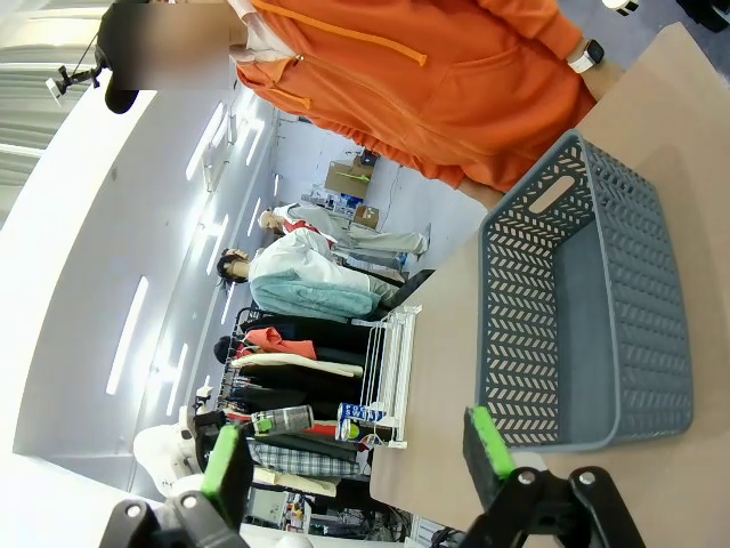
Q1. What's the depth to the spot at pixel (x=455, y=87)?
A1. 55.2 cm

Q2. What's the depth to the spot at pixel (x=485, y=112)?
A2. 57.8 cm

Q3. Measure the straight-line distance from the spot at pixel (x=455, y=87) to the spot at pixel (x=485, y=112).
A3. 6.3 cm

